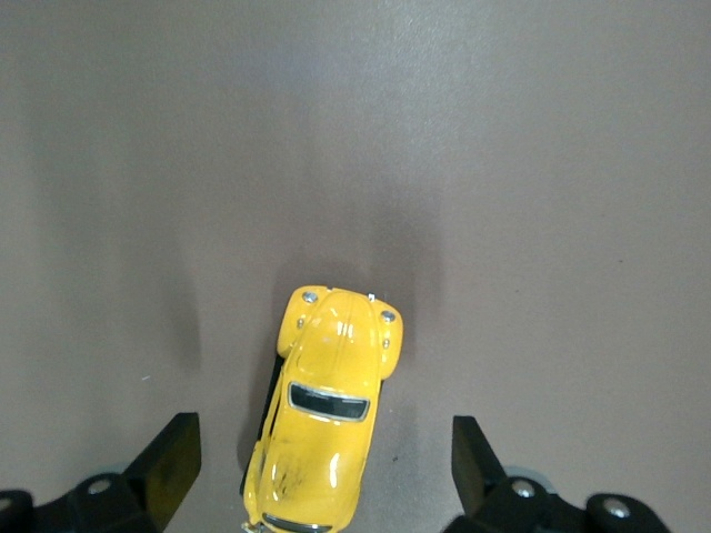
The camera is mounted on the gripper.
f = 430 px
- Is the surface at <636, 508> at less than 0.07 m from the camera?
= no
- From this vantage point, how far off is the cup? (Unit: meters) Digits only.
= cup not found
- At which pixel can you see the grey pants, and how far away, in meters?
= not found
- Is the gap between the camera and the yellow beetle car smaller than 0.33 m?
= yes
